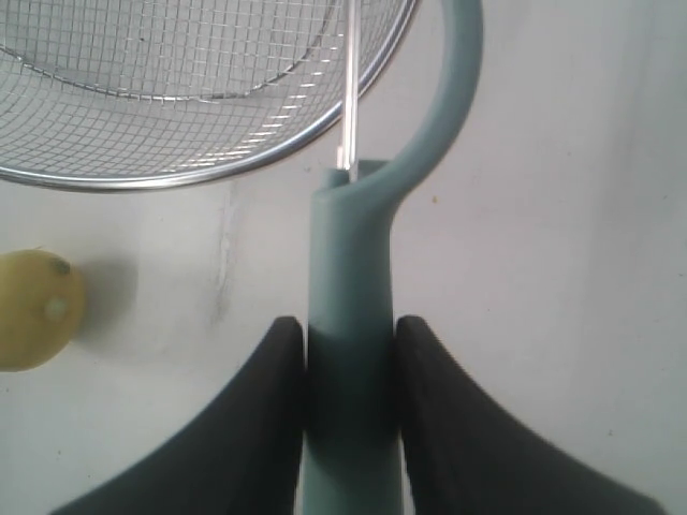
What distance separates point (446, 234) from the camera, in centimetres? Maybe 25.9 centimetres.
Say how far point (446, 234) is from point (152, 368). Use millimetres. Estimated: 177 millimetres.
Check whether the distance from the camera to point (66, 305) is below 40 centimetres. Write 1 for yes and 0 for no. 1
